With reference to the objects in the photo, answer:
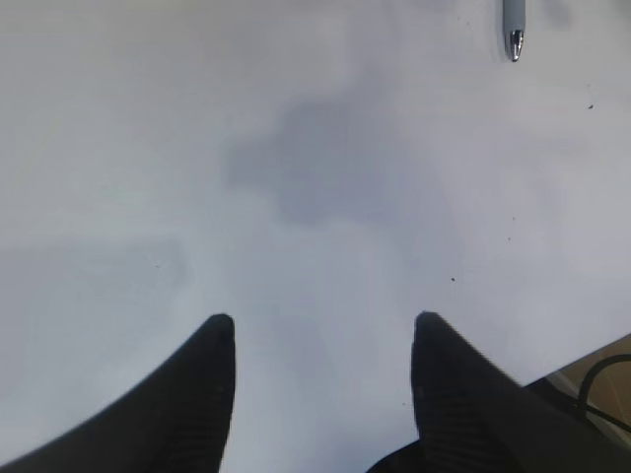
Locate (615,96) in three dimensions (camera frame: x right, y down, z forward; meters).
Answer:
(0.168, -0.070, 0.274)

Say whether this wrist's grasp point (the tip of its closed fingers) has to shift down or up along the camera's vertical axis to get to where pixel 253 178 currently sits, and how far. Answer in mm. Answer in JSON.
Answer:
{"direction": "up", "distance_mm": 52}

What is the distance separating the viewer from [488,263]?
0.836ft

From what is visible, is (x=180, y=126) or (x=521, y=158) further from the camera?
(x=521, y=158)

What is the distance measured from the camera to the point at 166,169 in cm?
23.3

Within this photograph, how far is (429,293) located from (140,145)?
16.0 cm

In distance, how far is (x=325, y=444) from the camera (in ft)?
0.767

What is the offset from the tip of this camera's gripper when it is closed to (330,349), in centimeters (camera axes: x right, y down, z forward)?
(0.5, 3.2, 11.8)

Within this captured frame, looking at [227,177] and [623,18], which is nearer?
[227,177]

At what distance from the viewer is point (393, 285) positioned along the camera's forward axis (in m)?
0.246

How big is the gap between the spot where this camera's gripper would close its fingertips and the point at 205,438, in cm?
3.7

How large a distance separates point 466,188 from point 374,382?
0.111m

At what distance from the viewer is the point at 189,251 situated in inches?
9.13

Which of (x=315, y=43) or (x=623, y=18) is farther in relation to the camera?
(x=623, y=18)

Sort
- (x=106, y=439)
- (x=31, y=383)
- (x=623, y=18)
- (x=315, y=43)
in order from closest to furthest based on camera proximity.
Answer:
(x=106, y=439), (x=31, y=383), (x=315, y=43), (x=623, y=18)

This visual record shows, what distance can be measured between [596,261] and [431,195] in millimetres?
99

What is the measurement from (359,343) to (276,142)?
0.108 m

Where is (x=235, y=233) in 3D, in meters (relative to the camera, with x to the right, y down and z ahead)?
(-0.039, 0.006, 0.236)

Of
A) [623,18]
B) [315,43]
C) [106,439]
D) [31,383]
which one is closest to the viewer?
[106,439]

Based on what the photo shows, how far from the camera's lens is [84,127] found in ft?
0.752

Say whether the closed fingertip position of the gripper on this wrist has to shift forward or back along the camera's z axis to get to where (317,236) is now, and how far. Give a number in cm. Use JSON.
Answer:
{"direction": "forward", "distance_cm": 12.1}

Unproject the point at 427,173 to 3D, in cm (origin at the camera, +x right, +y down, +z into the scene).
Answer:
(5.8, -2.4, 25.3)

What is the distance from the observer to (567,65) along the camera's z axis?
0.889ft

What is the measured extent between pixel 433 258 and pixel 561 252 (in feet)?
0.236

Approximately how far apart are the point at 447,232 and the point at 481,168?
0.039 m

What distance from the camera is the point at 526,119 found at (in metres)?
0.265

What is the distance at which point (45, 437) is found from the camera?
215mm
